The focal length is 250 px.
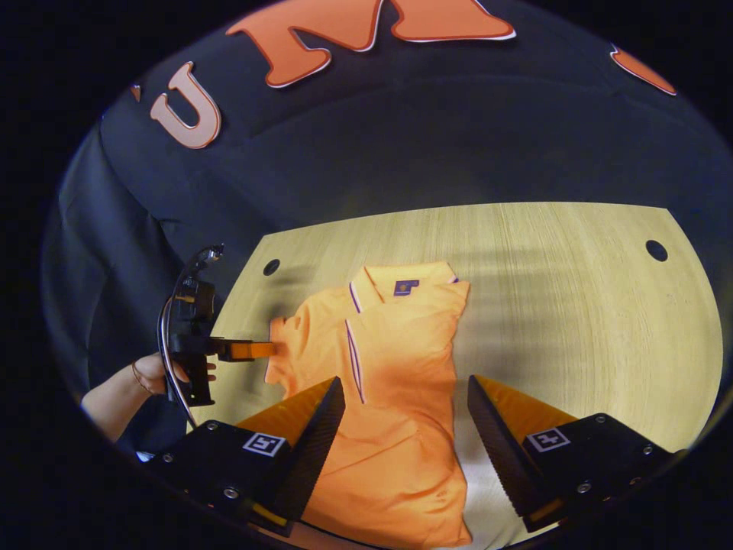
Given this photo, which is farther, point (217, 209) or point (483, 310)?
point (217, 209)

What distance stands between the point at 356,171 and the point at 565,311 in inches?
17.65

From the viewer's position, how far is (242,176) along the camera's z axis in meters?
0.483

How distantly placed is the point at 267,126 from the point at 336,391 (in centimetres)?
47.9

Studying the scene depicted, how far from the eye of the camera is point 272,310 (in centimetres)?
50.1

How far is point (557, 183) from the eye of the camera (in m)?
0.314

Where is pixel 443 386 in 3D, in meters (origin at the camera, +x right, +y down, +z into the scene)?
(0.091, 0.156, 0.263)

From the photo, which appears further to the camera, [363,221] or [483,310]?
[363,221]

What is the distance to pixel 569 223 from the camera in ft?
1.075

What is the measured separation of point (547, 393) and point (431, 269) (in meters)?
0.276

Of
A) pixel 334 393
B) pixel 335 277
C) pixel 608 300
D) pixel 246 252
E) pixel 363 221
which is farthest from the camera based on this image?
pixel 246 252

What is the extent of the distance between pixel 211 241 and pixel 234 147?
1.276ft

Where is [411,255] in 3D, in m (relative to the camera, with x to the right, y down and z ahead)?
(0.082, -0.041, 0.440)

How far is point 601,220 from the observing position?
295 millimetres

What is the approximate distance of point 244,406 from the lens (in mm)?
365

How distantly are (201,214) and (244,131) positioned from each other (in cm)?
35.9

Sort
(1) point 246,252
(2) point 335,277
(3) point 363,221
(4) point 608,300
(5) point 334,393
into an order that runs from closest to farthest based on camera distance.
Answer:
(5) point 334,393 < (4) point 608,300 < (2) point 335,277 < (3) point 363,221 < (1) point 246,252

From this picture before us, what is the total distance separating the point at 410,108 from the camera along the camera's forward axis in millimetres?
276

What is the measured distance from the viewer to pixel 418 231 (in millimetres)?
476

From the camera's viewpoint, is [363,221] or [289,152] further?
[363,221]

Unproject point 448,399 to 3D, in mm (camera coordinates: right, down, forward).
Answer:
(94, 170, 247)

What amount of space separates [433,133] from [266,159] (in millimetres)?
337

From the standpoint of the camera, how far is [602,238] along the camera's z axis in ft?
0.904
